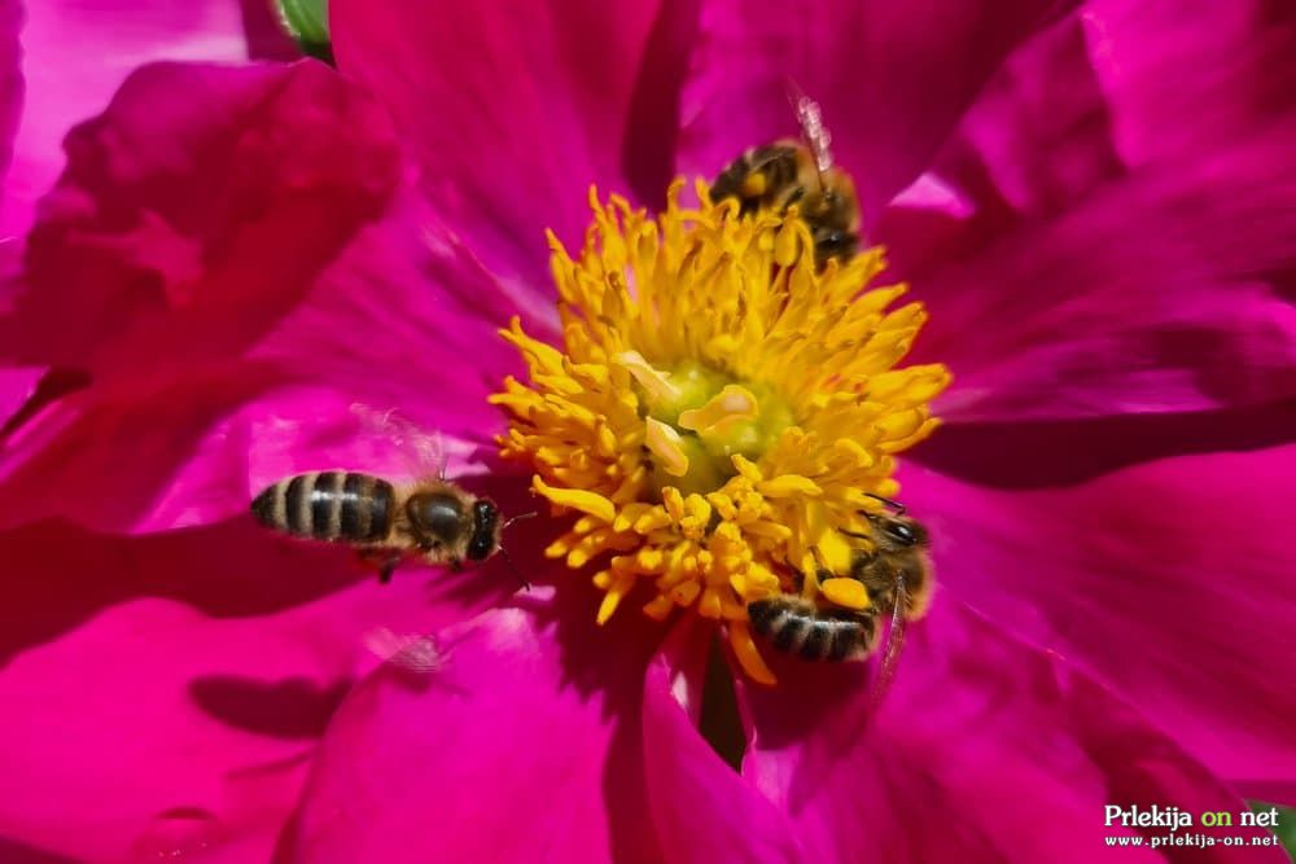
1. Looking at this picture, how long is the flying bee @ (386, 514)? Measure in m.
That's around 0.014 metres.
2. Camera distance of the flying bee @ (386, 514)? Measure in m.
Close to 0.104 metres.
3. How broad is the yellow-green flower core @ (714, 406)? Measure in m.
roughly 0.024 metres
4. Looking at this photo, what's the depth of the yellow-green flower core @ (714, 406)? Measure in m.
0.111 metres from the camera.
